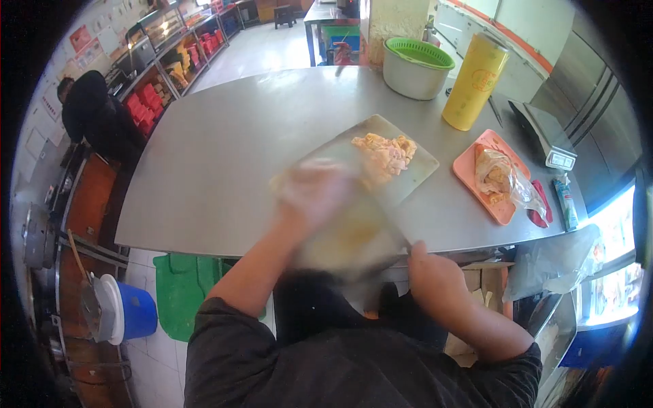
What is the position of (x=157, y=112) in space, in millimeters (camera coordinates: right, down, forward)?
(-2276, -1341, 1781)

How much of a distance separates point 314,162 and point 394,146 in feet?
0.62

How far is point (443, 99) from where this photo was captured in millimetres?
561

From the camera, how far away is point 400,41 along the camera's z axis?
1.581 feet

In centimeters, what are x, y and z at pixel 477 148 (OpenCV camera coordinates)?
(41.7, -18.9, 46.4)

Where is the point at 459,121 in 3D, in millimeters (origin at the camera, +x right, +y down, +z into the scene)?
(374, -271, 480)

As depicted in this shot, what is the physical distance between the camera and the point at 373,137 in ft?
1.52

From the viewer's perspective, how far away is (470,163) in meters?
0.45

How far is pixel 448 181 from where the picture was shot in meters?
0.45

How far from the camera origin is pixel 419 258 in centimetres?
30.6

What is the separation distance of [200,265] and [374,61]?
0.99 meters

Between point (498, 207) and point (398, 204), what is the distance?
0.28 m

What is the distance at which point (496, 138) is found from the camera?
0.49 meters

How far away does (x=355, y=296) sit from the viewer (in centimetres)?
109.2

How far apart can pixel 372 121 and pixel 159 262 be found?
959 millimetres

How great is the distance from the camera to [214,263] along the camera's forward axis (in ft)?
2.20
